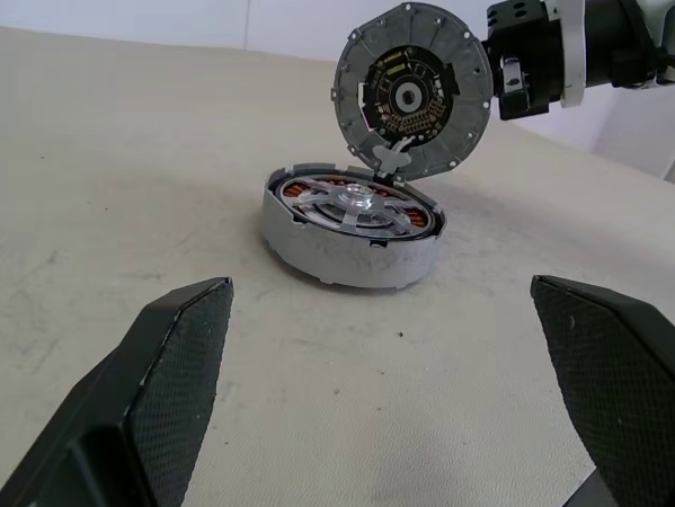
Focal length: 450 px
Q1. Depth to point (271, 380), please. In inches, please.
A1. ~6.1 in

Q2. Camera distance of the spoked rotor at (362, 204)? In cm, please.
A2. ~22.5 cm

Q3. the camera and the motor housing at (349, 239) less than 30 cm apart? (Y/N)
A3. Y

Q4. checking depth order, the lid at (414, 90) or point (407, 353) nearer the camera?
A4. Point (407, 353)

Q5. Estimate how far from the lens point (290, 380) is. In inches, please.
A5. ~6.1 in

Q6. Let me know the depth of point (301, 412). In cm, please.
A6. ~14.5 cm

